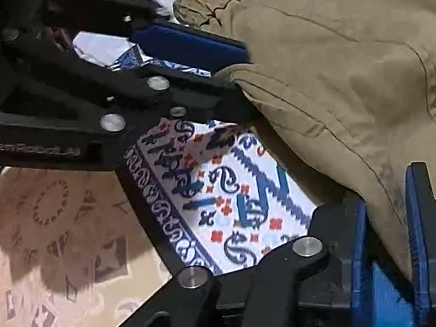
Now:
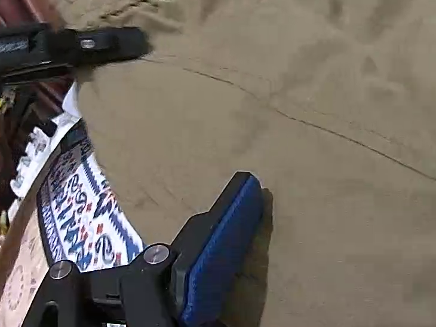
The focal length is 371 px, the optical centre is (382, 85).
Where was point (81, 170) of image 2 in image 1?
hidden
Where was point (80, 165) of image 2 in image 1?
hidden
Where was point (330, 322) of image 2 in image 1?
out of view
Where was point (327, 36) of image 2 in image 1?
out of view
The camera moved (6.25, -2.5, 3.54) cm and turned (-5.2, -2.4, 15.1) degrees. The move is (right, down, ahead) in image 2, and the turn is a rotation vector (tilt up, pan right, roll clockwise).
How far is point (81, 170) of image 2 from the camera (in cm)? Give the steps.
Same point in image 1: hidden, so can't triangulate
Depth ≈ 14.0 cm
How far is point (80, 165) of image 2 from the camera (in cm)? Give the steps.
Same point in image 1: hidden, so can't triangulate
Depth ≈ 14.4 cm
